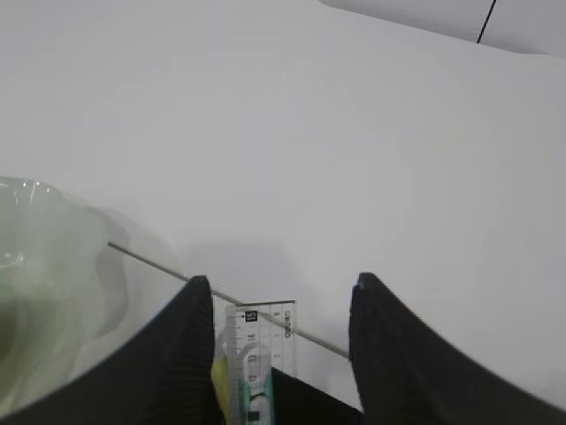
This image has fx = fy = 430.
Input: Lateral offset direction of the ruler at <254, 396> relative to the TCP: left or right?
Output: Pretty sure it's left.
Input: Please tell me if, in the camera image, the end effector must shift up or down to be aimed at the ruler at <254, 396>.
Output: I'd say down.
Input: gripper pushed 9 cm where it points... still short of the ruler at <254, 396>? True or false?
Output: false
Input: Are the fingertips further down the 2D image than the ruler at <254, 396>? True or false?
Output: False.
